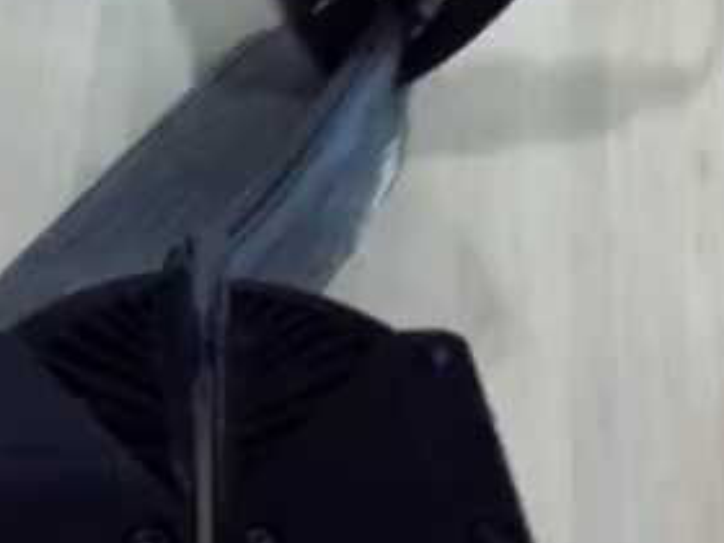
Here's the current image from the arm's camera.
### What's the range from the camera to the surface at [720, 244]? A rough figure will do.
15 inches

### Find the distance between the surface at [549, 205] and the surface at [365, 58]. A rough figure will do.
6 inches

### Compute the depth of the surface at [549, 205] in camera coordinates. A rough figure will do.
15 inches

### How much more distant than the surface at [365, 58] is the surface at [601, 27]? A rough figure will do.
6 inches

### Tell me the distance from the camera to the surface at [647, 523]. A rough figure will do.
14 inches

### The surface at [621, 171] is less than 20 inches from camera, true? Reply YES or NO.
YES

